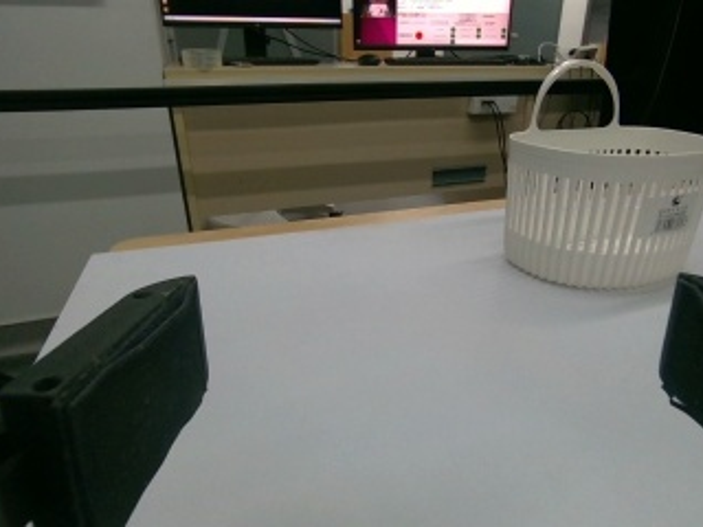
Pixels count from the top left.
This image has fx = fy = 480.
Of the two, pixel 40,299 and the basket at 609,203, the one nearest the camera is the basket at 609,203.
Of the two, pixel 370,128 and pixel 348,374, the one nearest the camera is pixel 348,374.
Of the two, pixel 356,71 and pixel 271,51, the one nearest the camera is pixel 356,71.
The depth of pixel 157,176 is 1.35 m.
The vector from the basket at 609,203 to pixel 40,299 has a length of 1.50 m.
